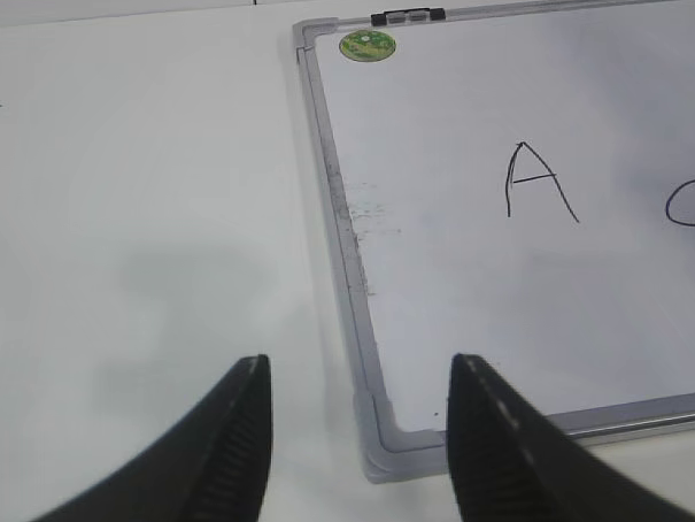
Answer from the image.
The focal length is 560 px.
- Depth estimate for pixel (86, 268), please.
- 40.0 cm
- Relative to the camera, is pixel (90, 179) farther off than pixel (341, 458)?
- yes
- Tell me by how much pixel (630, 235) is farther from the camera than pixel (657, 434).
- 8.3 cm
- What is the distance between the camera and pixel (399, 340)?
- 35.3 cm
- From where this photo was taken, how far away is pixel (368, 411)?
- 32.5 cm
